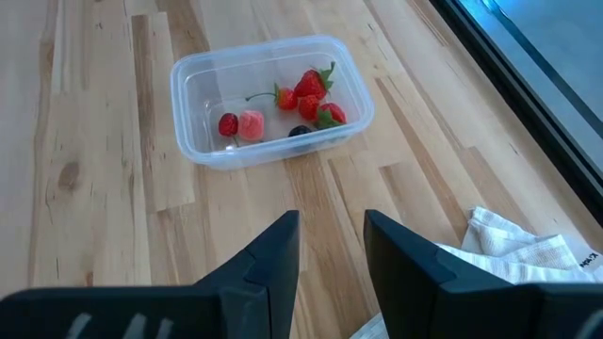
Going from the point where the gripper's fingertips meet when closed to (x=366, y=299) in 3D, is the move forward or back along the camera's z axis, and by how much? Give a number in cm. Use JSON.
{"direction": "forward", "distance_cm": 14.3}

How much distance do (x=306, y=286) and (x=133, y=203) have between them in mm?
171

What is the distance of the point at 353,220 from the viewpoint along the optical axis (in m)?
0.28

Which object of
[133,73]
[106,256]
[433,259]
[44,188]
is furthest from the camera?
[133,73]

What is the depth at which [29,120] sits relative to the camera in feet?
1.00

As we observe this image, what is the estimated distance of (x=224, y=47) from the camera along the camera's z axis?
14.75 inches

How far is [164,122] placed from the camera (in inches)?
12.43

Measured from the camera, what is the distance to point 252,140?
31.7 cm

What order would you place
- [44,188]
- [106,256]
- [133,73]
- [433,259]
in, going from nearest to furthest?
[433,259], [106,256], [44,188], [133,73]

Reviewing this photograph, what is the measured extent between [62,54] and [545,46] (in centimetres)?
148.7

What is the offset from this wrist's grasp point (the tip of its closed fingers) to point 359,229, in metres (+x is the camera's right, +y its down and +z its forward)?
(0.040, 0.033, 0.170)

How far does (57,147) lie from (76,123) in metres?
0.03

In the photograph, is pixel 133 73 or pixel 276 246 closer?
pixel 276 246

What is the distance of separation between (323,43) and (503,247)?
0.844 ft

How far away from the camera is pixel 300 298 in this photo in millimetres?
249

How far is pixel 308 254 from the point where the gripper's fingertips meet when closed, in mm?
165

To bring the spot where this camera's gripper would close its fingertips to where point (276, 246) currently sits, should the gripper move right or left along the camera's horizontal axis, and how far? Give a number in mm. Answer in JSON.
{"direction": "left", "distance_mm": 17}

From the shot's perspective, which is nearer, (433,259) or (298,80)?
(433,259)

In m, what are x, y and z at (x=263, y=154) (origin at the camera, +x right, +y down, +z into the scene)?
(-0.038, -0.016, 0.287)

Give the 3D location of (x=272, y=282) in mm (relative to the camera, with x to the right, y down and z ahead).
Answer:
(-6, 22, 61)

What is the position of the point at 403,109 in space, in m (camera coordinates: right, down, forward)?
(0.113, -0.071, 0.348)

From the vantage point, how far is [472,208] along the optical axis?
0.30 m

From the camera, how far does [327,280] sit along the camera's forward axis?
0.26m

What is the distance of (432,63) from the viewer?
1.268 feet

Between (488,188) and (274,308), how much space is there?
0.31 metres

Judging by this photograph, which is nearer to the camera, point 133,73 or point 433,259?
point 433,259

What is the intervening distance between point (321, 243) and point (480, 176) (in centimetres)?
18.2
